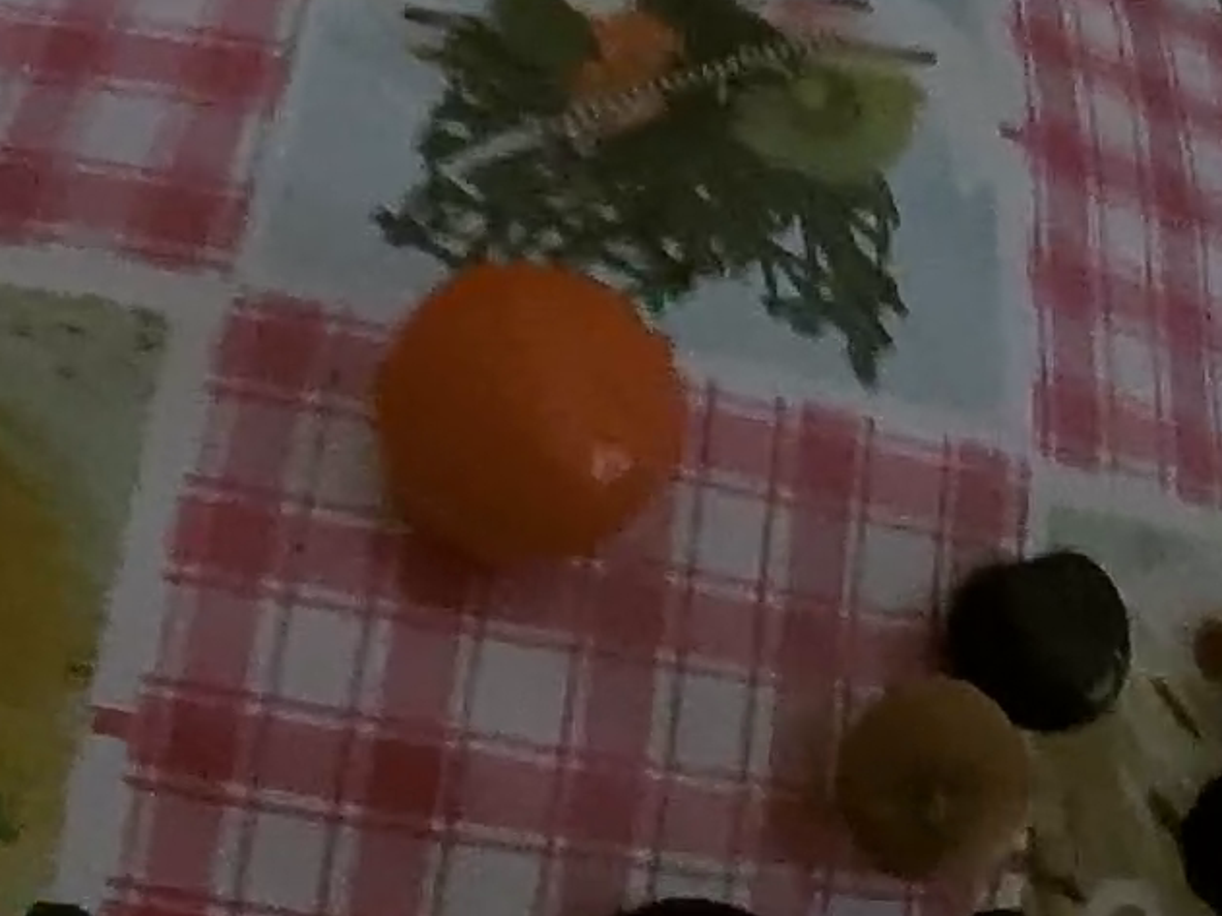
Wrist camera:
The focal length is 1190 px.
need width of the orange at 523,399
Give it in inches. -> About 1.5 in
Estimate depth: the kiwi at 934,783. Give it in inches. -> About 5.6 in
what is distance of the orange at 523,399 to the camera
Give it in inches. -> About 5.3 in
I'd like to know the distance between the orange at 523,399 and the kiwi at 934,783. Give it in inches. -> About 2.7 in
